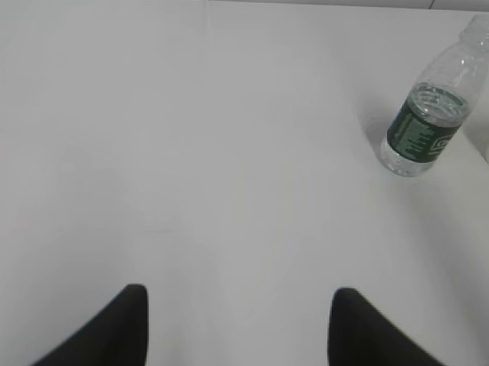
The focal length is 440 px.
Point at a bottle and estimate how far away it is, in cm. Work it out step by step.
Pixel: (431, 104)
Opposite edges: (417, 78), (471, 112)
Size in the image = sqrt((471 - 417)^2 + (112 - 78)^2) = 64 px
Real size ≈ 6.0 cm
Distance from the camera = focal length * real size / size in the image = 440 * 6.0 / 64 = 41.2 cm
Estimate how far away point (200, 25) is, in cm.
62.0
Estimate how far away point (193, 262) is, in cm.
37.8
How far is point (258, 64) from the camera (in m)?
0.58
